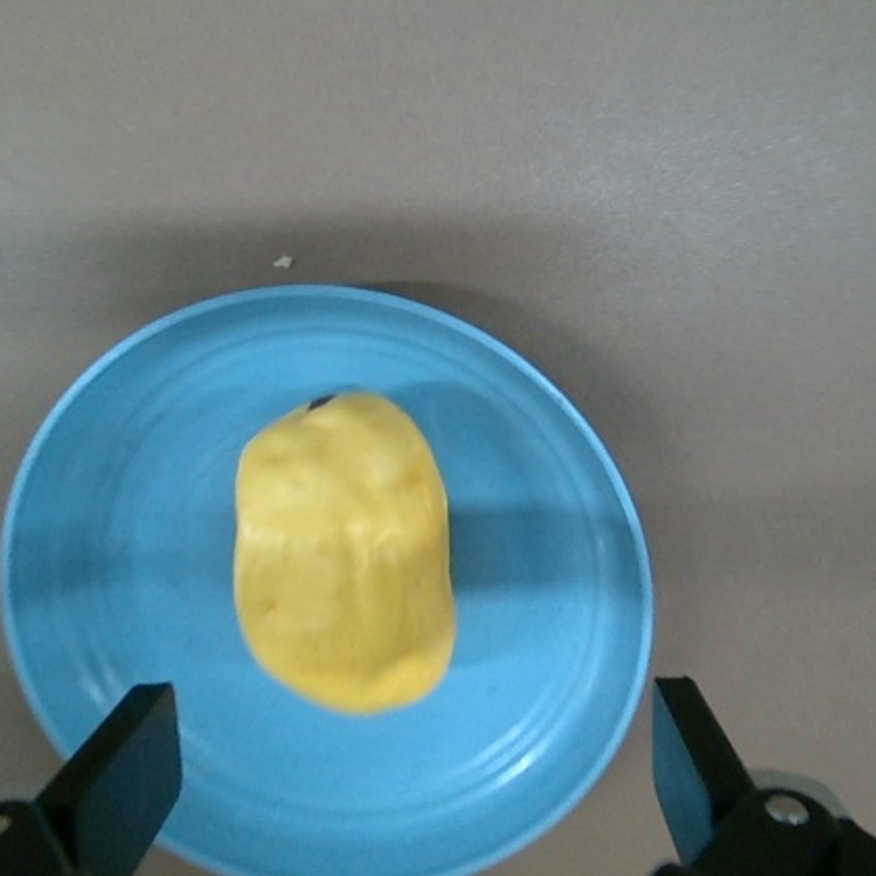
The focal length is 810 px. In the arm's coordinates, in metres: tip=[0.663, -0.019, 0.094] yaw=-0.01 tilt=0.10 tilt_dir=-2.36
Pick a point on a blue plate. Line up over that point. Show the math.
Blue plate: at (546, 587)
Going straight down, the gripper lands at: (443, 577)
Offset right in the picture ~ 0.029 m
Offset up in the picture ~ -0.016 m
Picture right, in the arm's axes = (cos(yaw), sin(yaw)) = (cos(-0.01), sin(-0.01)) = (1.000, -0.010)
Picture up, in the arm's axes = (-sin(yaw), cos(yaw)) = (0.010, 1.000)
Move = offset right * picture right + offset up * picture up = 0.029 * (1.000, -0.010) + (-0.016) * (0.010, 1.000) = (0.029, -0.016) m
New position = tip + move = (0.663, -0.019) + (0.029, -0.016) = (0.692, -0.035) m
Length of the move = sqrt(0.029**2 + (-0.016)**2) = 0.033 m
Lined up already (within 0.02 m)? 0.033 >= 0.02, so no
